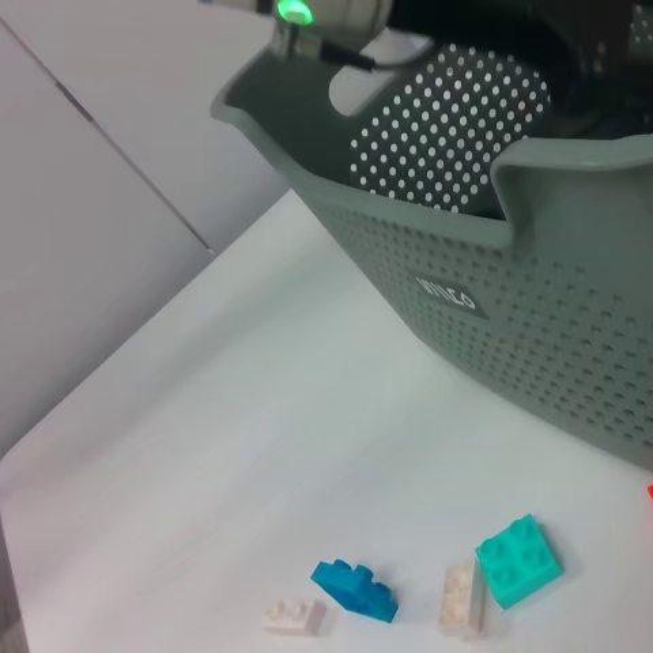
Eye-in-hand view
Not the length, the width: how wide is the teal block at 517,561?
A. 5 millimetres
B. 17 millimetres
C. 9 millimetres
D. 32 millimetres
D
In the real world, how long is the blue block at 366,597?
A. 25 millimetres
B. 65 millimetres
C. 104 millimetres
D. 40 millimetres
D
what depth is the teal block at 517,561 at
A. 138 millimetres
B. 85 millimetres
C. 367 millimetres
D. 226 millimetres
C
